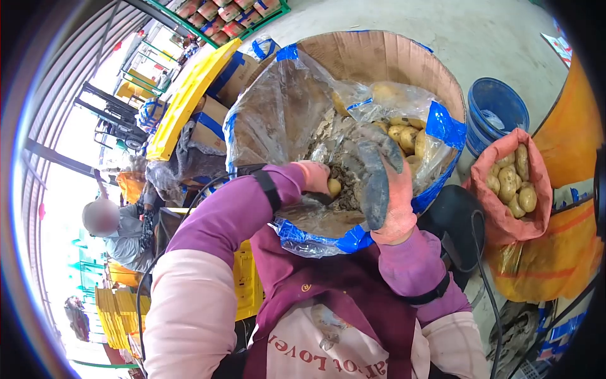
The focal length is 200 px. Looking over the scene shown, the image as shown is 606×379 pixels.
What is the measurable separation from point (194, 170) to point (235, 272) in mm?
397

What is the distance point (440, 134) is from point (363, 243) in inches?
7.33

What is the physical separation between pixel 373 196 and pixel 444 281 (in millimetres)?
175

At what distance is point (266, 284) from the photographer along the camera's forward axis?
1.446ft

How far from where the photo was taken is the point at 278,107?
43.8cm

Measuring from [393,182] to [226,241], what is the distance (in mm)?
235

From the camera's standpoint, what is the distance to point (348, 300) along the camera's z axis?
21.3cm

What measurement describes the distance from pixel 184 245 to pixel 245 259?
47.6 cm

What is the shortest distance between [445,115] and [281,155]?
0.402m

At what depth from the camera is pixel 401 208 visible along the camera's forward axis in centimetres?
20.3

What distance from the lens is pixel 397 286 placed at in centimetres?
23.2

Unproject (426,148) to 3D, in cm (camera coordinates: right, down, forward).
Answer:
(15.5, -6.1, 22.9)

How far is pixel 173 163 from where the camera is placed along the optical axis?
0.537 meters

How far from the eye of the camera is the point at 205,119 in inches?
23.15

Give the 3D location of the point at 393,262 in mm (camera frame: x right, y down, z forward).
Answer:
(106, 92, 228)

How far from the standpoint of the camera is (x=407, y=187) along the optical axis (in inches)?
8.13

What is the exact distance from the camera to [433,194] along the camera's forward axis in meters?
0.249

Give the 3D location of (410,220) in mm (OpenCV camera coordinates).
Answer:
(114, 33, 204)
